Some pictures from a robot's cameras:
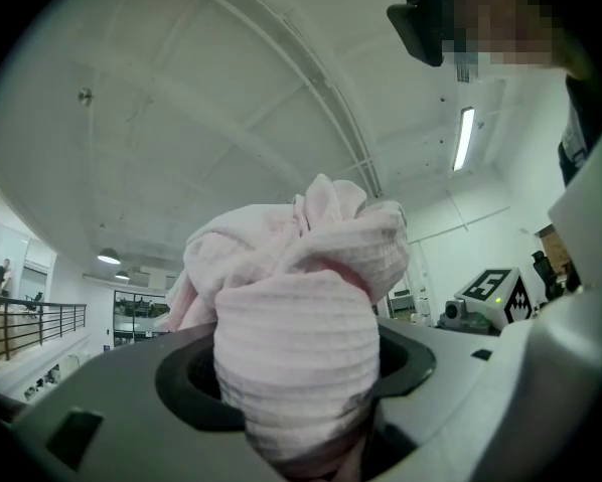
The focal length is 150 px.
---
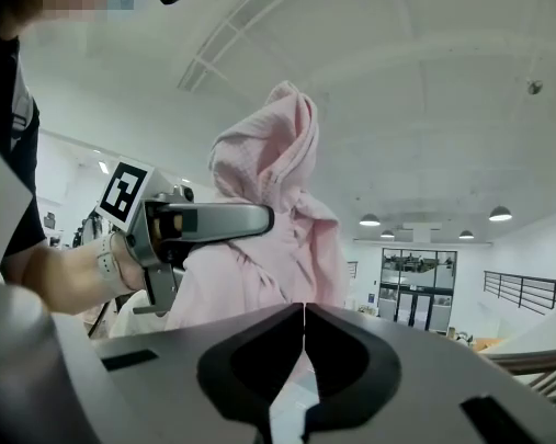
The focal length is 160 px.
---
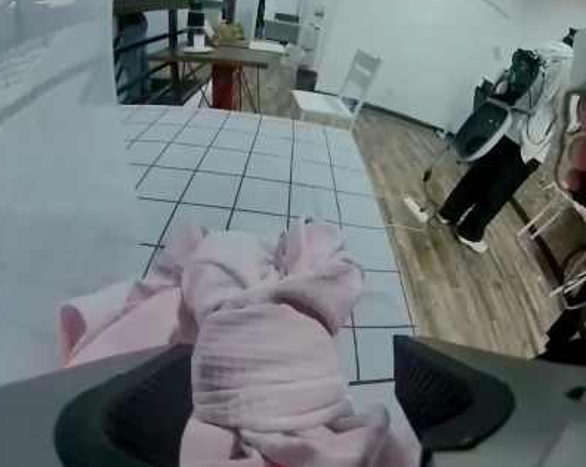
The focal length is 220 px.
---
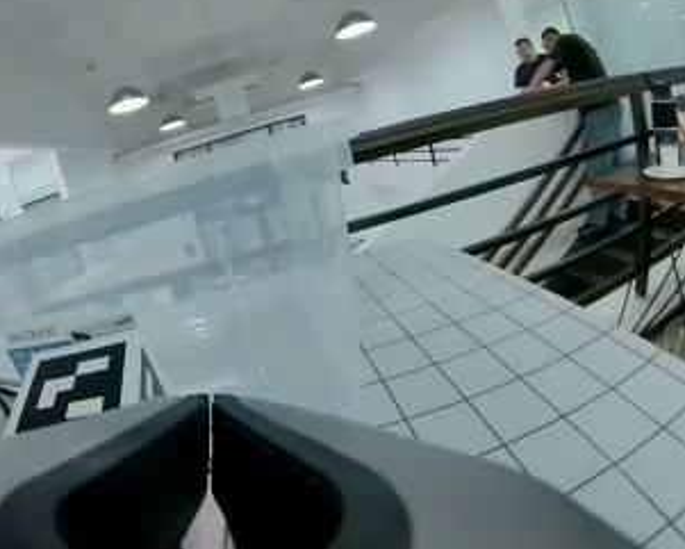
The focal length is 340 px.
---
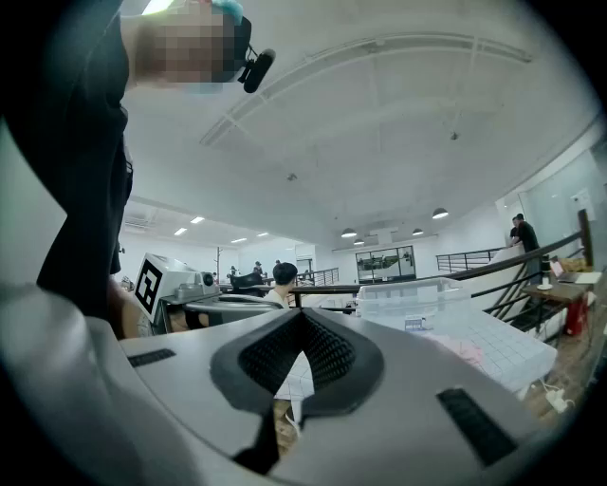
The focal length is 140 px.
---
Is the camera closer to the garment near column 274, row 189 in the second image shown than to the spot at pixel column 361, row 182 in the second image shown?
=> Yes.
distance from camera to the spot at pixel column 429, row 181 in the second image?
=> Around 3.20m.
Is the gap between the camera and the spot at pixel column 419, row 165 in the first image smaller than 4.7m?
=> Yes.
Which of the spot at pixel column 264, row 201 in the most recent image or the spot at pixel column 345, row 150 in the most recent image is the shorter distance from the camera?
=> The spot at pixel column 345, row 150 in the most recent image.
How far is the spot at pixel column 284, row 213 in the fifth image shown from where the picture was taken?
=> Around 3.99m.
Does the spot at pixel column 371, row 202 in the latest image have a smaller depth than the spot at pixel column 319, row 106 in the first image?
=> No.
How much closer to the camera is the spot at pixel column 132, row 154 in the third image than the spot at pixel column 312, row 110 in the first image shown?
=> 1.35m.
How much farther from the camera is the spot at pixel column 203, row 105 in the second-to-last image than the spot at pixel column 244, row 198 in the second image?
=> 5.94m.
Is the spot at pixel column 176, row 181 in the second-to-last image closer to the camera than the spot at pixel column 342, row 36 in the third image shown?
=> Yes.
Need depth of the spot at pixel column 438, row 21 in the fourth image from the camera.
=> Around 4.21m.
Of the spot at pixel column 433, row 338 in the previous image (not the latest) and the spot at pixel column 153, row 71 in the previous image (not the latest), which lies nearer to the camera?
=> The spot at pixel column 433, row 338 in the previous image (not the latest).
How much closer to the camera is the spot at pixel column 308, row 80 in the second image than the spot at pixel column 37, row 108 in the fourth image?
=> 1.13m.
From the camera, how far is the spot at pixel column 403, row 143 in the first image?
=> Around 2.02m.
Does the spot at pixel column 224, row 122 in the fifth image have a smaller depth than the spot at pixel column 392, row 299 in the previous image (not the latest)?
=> No.
